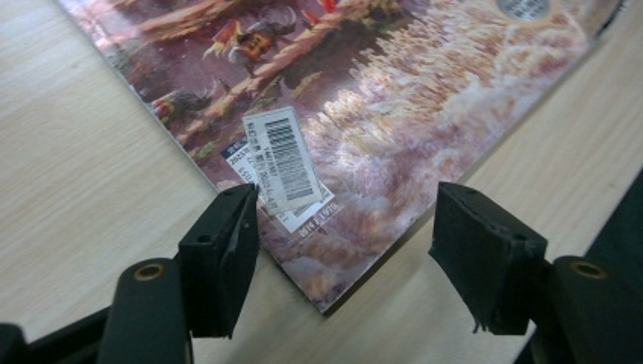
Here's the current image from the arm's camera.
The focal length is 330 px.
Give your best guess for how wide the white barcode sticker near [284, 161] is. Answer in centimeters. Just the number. 2.2
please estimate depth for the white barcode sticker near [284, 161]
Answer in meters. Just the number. 0.127
